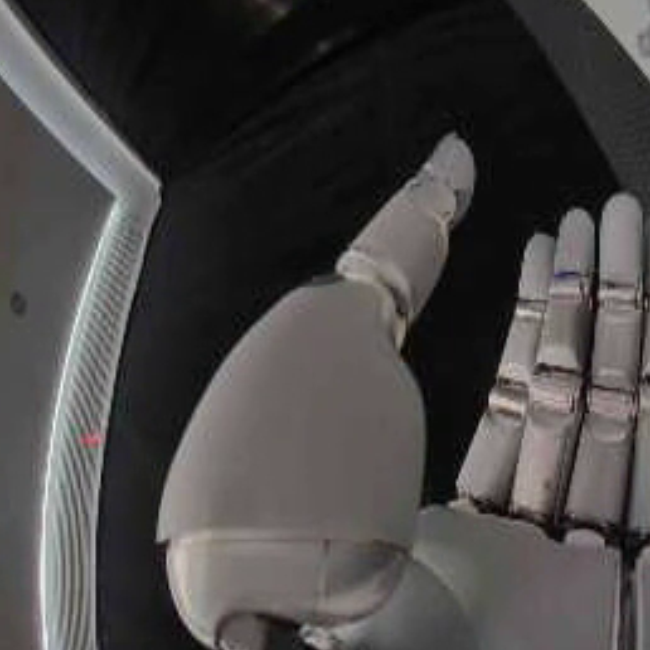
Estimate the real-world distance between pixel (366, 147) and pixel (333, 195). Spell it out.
Fifteen centimetres.
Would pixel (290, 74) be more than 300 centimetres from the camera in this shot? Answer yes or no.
No.
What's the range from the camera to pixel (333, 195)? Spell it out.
Ninety-four centimetres.
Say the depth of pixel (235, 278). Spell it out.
One hundred two centimetres.
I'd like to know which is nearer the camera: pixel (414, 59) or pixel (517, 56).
Pixel (517, 56).
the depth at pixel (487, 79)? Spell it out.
Eighty centimetres.
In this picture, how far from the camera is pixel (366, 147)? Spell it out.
Ninety-four centimetres.
